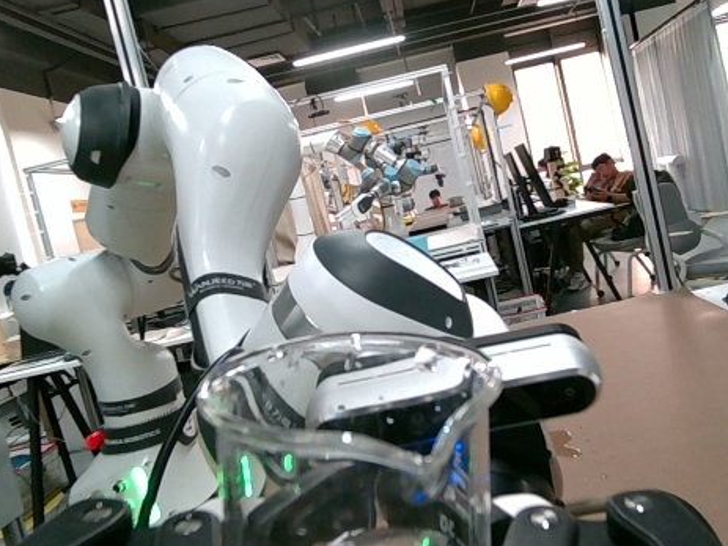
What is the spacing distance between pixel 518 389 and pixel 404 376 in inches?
4.06

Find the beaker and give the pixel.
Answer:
(348, 472)

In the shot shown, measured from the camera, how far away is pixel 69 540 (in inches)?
3.96

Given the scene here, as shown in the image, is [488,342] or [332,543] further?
[488,342]

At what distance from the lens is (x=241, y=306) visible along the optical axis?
0.474m

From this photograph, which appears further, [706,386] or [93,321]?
[706,386]

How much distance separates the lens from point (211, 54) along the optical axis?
58.0 cm

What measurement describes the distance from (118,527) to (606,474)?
0.731 metres

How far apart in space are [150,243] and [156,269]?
0.236 ft

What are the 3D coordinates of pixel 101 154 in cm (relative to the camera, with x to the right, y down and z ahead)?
(-25.4, -11.6, 61.1)

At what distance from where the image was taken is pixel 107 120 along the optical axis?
1.964 feet

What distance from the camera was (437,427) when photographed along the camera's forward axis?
0.121 m

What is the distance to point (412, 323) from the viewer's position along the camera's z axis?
0.300 m

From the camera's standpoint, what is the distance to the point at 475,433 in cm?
11.4

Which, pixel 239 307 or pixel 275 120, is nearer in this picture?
pixel 239 307

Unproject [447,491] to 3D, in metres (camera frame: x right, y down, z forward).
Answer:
(0.015, 0.039, 0.111)

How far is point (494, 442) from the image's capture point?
9.65 inches
